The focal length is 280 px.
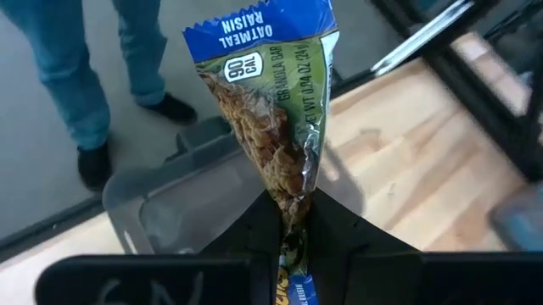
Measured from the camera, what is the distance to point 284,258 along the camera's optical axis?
3.54 inches

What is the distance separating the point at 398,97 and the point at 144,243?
0.409m

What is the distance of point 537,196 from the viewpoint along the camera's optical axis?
351 millimetres

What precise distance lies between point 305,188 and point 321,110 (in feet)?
0.079

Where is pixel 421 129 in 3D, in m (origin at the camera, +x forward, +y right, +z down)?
(0.423, 0.234, -0.032)

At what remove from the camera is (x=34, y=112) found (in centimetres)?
104.4

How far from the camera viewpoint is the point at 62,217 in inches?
10.28

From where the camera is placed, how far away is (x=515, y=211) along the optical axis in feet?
1.170

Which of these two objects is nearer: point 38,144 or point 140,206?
point 140,206

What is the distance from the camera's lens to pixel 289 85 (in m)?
0.082

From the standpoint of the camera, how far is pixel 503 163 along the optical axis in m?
0.438

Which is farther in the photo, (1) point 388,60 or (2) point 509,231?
(1) point 388,60

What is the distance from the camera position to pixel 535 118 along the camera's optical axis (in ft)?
1.290

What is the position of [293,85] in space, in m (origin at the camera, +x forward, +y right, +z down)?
(0.082, 0.007, -0.019)

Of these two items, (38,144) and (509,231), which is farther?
(38,144)

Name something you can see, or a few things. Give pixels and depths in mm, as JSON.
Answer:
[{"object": "oatmeal raisin granola bar", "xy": [264, 102], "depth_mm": 83}]

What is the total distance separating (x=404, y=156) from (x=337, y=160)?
0.572 feet

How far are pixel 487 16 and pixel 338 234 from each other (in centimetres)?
50.5
